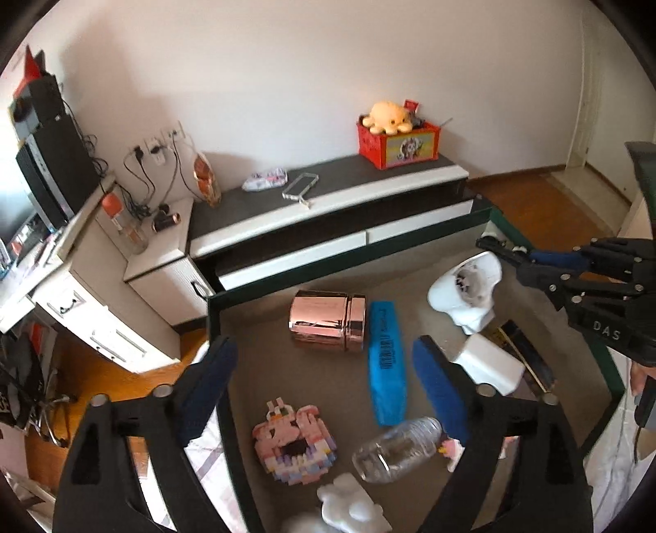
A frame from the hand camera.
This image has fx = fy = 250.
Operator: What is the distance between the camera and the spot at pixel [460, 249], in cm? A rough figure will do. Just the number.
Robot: 23
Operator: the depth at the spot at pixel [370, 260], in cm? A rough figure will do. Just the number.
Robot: 20
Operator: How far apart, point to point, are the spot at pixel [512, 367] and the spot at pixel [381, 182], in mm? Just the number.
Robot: 896
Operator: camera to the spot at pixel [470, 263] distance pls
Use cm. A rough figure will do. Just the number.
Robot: 18
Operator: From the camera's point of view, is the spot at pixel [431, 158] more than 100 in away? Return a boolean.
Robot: false
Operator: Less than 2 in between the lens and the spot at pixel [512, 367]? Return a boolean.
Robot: false
